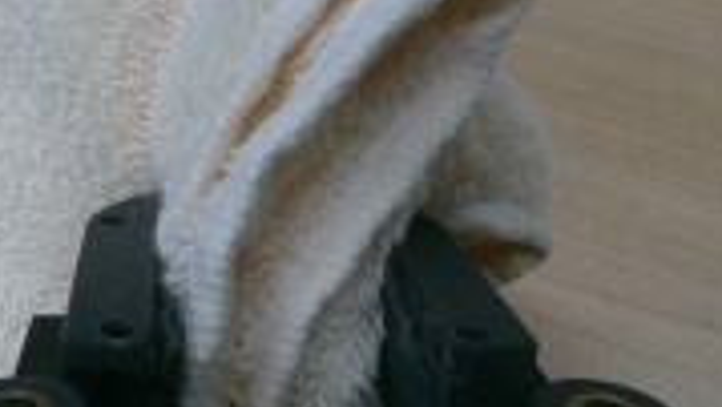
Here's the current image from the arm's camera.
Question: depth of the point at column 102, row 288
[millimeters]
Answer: 76 millimeters

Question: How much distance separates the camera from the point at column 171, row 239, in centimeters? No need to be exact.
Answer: 8 centimeters

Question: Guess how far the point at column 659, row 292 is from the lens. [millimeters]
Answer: 156 millimeters

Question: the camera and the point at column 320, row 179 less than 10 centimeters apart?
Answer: Yep

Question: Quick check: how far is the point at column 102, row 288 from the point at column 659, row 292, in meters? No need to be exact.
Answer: 0.11 meters

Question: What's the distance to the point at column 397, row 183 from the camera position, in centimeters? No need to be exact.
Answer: 8 centimeters

